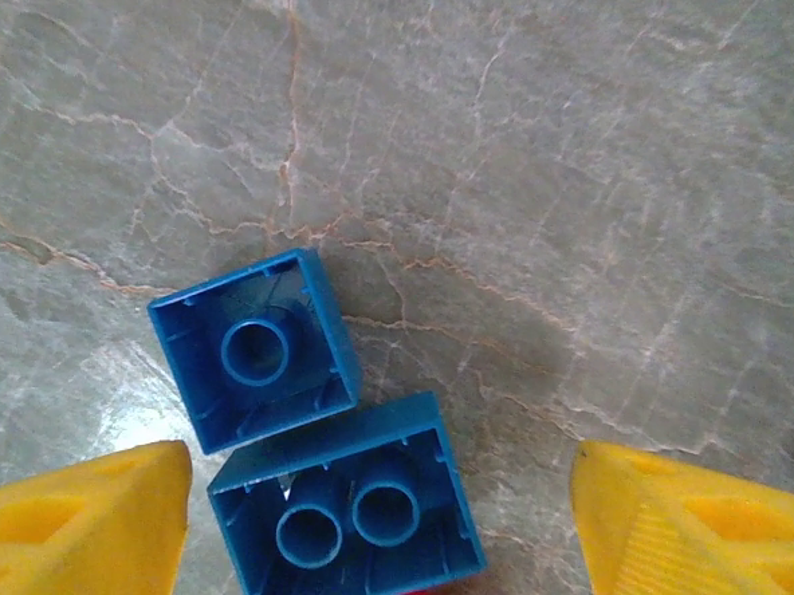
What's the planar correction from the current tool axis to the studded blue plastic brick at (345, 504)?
It's 0.8 centimeters left and 2.0 centimeters down in the gripper's frame.
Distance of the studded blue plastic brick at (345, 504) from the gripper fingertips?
2.3 centimeters, roughly.
